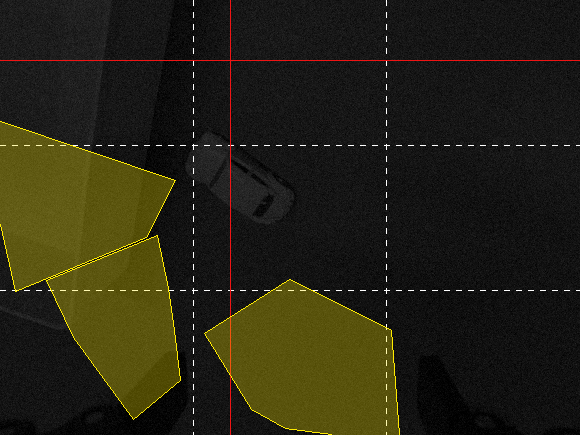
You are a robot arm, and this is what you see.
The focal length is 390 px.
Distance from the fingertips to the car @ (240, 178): 8.7 in.
